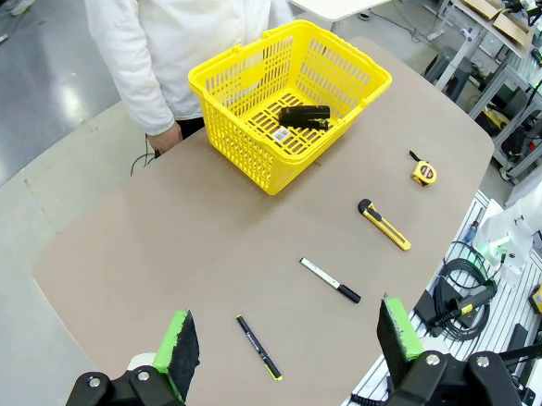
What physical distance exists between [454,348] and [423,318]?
13.3cm

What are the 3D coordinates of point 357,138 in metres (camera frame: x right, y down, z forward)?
(0.211, -0.159, 0.795)

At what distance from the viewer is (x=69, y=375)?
1091 mm

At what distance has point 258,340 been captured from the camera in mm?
543

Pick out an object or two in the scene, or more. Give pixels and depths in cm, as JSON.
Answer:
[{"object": "pen", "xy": [258, 347], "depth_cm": 53.4}, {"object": "basket", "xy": [289, 95], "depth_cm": 81.2}]

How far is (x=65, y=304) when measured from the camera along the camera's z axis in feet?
1.66

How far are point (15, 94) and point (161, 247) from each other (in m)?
2.04

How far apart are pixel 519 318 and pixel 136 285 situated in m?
1.07

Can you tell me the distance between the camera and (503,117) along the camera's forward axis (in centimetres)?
210.8

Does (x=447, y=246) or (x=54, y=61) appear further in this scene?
(x=54, y=61)

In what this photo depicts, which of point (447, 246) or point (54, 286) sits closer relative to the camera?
point (54, 286)

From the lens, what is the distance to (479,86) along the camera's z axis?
2592 millimetres

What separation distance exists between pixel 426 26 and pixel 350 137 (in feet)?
10.67

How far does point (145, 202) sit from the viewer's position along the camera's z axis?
2.050 feet

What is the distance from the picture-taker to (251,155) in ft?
1.91

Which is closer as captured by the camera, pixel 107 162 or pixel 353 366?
pixel 353 366

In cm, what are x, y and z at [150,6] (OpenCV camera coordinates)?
(-21.5, -35.8, 51.0)

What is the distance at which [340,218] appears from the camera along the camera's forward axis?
0.68 m
